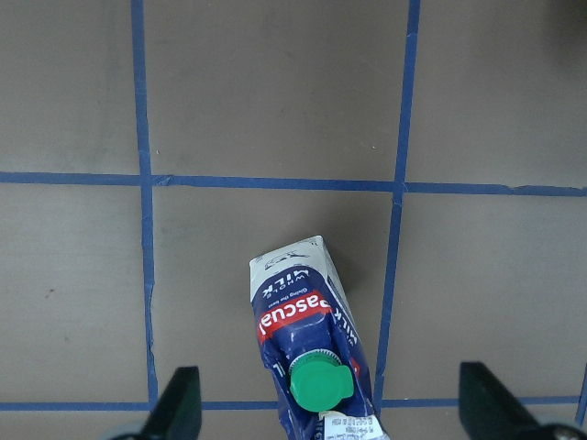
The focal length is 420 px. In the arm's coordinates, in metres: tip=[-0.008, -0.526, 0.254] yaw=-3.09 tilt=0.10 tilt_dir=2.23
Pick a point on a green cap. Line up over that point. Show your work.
Green cap: at (321, 380)
Where the gripper would land: (303, 278)
Offset right in the picture ≈ 0.005 m
Offset up in the picture ≈ -0.043 m
Picture right, in the arm's axes = (cos(yaw), sin(yaw)) = (cos(-3.09), sin(-3.09)) = (-0.999, -0.052)
Picture up, in the arm's axes = (-sin(yaw), cos(yaw)) = (0.052, -0.999)
Move = offset right × picture right + offset up × picture up = 0.005 × (-0.999, -0.052) + (-0.043) × (0.052, -0.999) = (-0.007, 0.043) m
New position = tip + move = (-0.008, -0.526) + (-0.007, 0.043) = (-0.015, -0.483) m
Distance to move = √((-0.007)² + 0.043²) = 0.044 m
Lined up already (within 0.02 m)? 0.044 ≥ 0.02, so no
